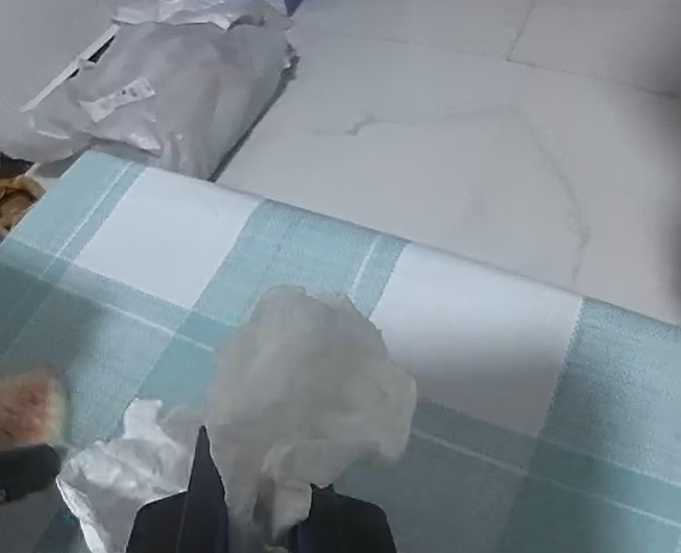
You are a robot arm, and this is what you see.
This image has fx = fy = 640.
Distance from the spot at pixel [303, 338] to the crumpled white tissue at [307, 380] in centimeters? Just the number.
0.8
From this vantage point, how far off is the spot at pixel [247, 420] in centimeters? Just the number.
10.5
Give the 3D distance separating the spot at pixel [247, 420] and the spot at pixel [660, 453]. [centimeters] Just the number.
14.6
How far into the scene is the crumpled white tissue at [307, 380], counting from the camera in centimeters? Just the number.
11.4
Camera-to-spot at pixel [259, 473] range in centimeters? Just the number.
10.3
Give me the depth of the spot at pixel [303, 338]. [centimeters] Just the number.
11.7
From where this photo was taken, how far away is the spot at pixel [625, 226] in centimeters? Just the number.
73.4
